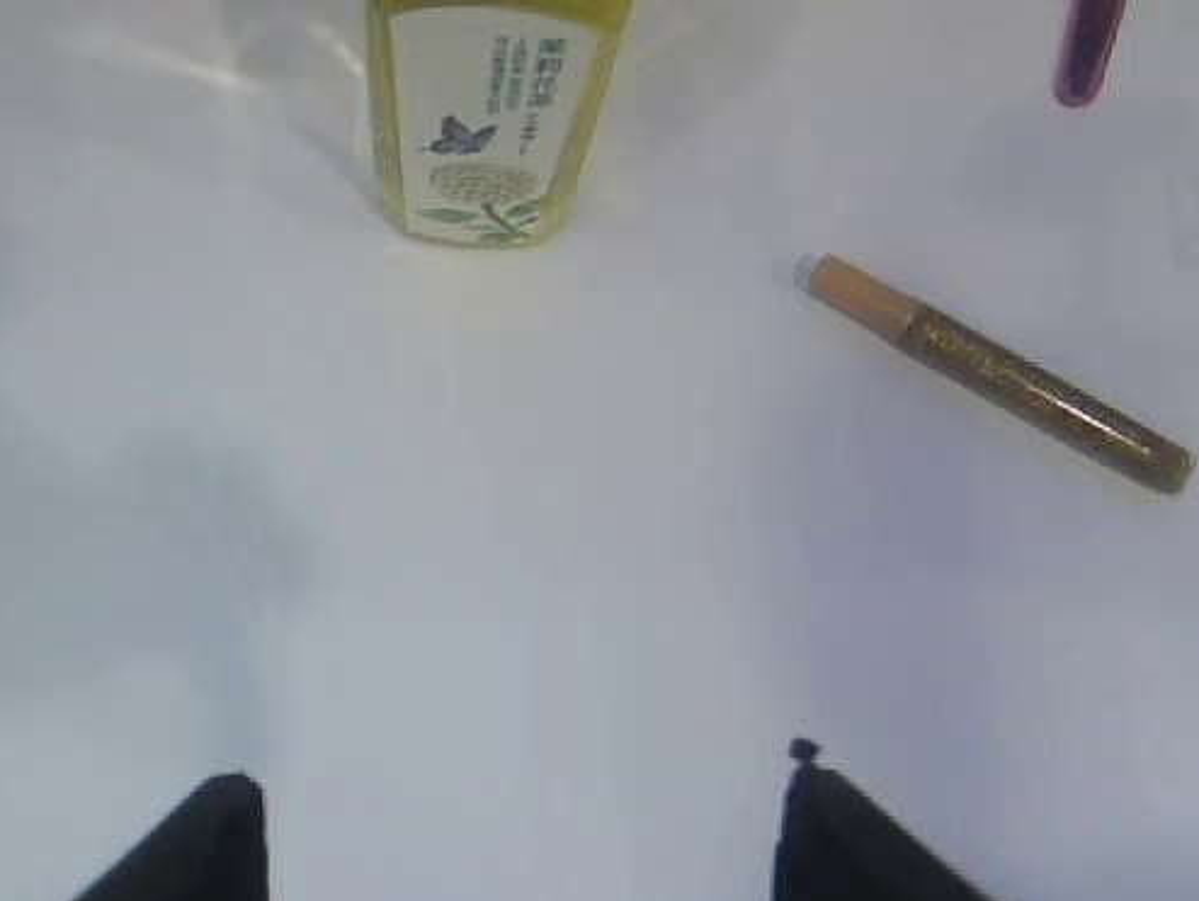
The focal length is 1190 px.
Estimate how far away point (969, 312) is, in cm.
37.8
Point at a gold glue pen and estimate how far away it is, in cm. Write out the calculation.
Position in the image: (996, 372)
Opposite edges: (800, 265), (1188, 481)
Apparent size = √((1188 − 800)² + (481 − 265)²) = 444 px
Physical size ≈ 13.4 cm
Depth = focal length × physical size / apparent size = 1190 × 13.4 / 444 = 35.9 cm
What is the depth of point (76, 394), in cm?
35.3
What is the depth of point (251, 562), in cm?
35.0
